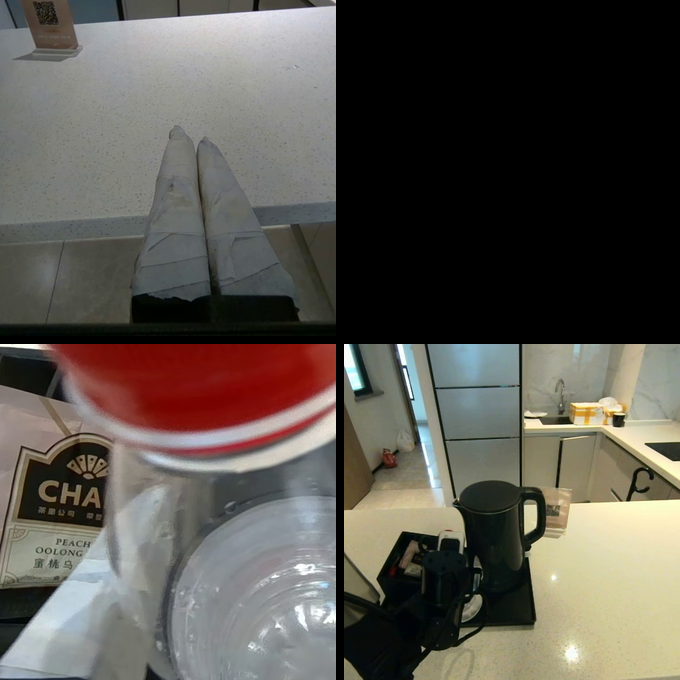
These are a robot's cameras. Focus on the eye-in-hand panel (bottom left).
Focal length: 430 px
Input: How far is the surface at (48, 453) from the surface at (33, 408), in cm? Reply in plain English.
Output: The distance is about 1.8 cm.
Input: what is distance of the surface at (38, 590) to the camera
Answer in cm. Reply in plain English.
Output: About 19.9 cm.
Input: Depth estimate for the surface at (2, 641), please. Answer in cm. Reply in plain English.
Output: I'd say 19.4 cm.
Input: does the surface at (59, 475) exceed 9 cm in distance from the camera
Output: Yep
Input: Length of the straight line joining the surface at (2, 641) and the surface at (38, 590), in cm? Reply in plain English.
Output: Around 2.4 cm.
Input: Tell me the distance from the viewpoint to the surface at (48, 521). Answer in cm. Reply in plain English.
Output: I'd say 19.3 cm.
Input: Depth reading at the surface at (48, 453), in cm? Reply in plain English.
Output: Somewhere near 18.5 cm.
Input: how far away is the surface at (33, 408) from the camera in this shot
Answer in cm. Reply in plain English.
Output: Looks like 17.9 cm.
